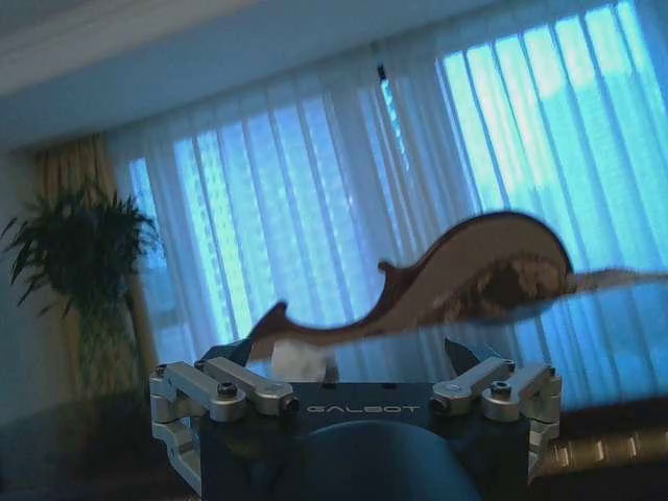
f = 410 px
Q: How much distance separates the camera from the point at (177, 124) (cm)? A rough figure will do.
A: 284
Q: Less than 400 centimeters between the lens and the point at (281, 153)? (Y/N)
A: Y.
Q: I'm trying to tell which is farther from the camera, the point at (31, 243) or the point at (554, 196).
A: point at (554, 196)
Q: Which is at less depth: the point at (78, 302) or the point at (267, 136)?
A: point at (78, 302)
Q: how far away is the point at (267, 136) from the point at (78, 302)
Report lengths in cm. A rough figure will do.
A: 150
Q: Depth of the point at (406, 102) from the viewer (cm)? A rough figure will do.
A: 259
Q: What's the straight distance from the point at (281, 153) over to the point at (177, 124) (cm)? A rough figure will do.
A: 79
